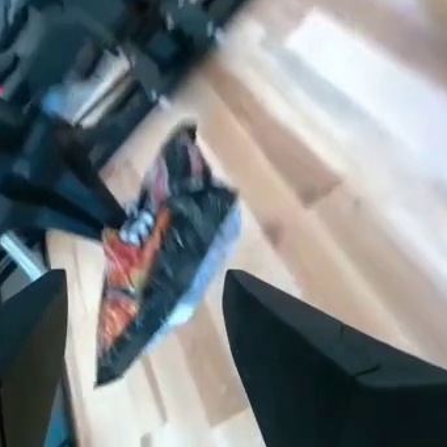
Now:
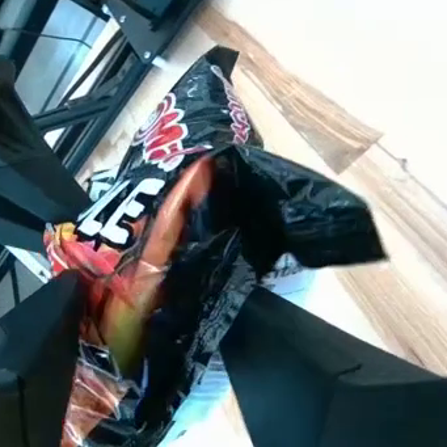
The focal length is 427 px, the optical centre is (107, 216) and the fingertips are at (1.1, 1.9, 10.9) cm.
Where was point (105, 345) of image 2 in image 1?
[132, 286]
